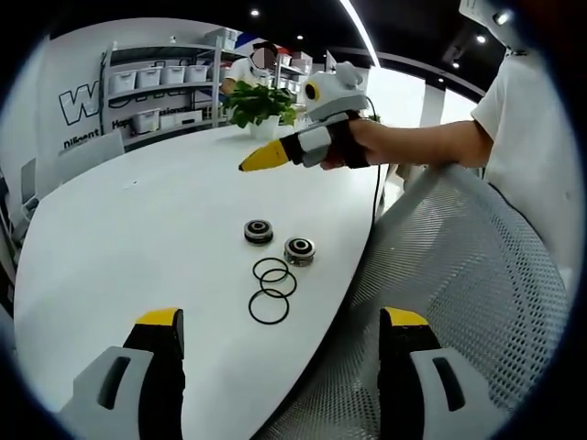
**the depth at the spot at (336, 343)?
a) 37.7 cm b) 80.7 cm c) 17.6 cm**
c)

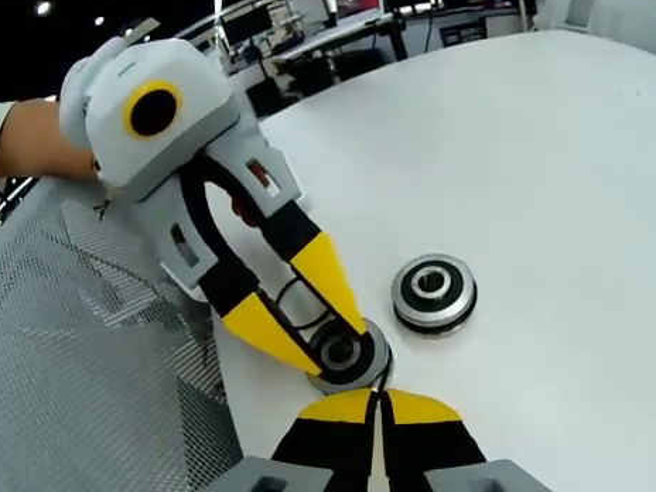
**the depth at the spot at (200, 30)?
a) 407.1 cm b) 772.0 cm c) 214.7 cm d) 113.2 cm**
a)

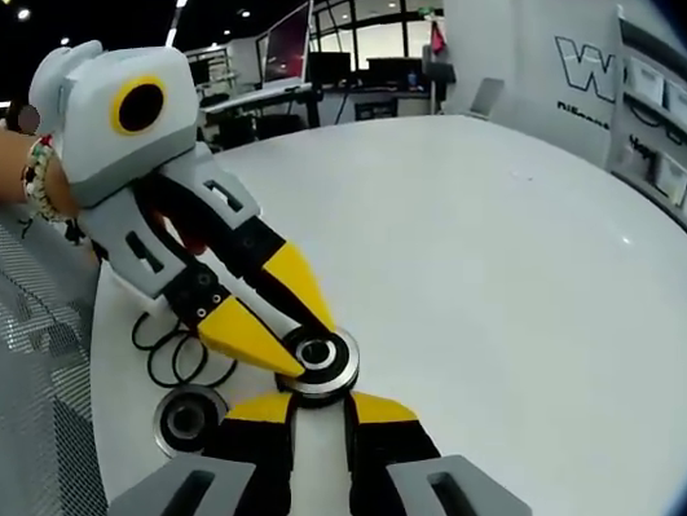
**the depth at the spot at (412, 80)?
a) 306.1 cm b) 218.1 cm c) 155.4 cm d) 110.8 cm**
b)

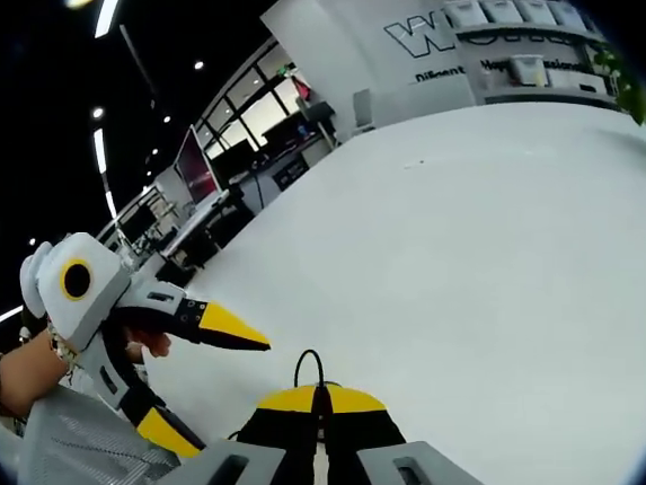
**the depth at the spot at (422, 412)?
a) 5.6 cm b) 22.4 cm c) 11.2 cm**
c)

